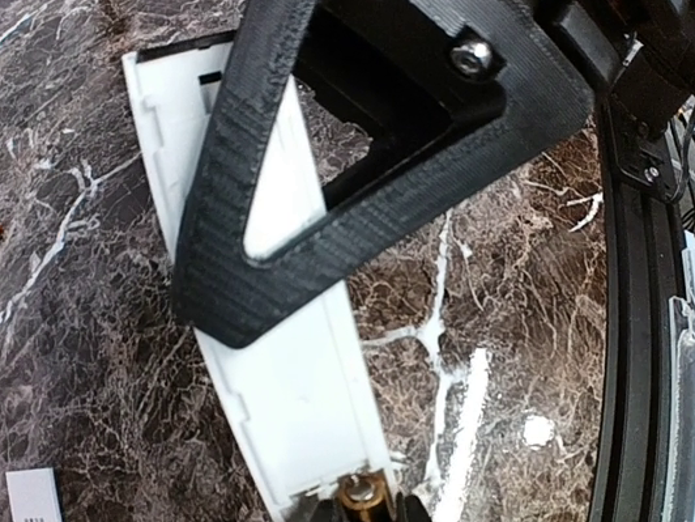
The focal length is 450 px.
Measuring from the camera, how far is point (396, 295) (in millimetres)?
237

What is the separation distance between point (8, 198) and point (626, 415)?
0.408 meters

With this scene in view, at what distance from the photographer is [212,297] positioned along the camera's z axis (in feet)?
0.229

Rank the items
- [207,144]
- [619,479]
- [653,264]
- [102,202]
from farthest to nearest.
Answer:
[653,264]
[102,202]
[619,479]
[207,144]

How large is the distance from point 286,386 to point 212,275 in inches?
1.03

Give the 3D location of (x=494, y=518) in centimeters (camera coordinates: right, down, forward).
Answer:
(7.1, 12.6, 18.6)

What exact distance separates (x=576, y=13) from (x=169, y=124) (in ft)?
0.240

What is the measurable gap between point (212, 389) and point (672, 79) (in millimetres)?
402

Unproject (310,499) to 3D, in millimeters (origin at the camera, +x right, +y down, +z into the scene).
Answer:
(-8, 50, 85)

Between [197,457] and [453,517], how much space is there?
12.4 centimetres

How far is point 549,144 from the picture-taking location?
71 millimetres

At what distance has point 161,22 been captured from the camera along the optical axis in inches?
13.01

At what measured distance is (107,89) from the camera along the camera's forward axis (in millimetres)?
285

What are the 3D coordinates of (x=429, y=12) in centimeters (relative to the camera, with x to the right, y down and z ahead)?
(1.2, -3.9, 6.2)

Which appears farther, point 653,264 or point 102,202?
point 653,264

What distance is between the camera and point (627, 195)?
0.996 ft

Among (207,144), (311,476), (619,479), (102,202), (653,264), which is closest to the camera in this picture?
(207,144)

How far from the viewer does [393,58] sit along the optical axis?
0.245 ft

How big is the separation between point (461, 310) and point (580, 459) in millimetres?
108

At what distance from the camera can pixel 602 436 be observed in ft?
0.695

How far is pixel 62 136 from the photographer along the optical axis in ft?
0.854

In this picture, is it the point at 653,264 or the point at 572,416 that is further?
the point at 653,264
